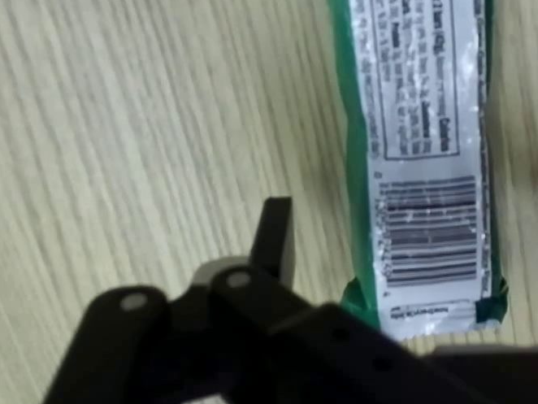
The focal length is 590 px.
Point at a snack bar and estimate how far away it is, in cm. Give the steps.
Location: (422, 51)
Edge pixels: (343, 103), (487, 99)
Size in pixels = √((487 - 343)² + (103 - 99)²) = 144 px
True size ≈ 3.7 cm
Depth = focal length · true size / size in pixels = 590 · 3.7 / 144 = 15.2 cm
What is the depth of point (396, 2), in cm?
14.0
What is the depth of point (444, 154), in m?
0.150
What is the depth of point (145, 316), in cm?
10.2
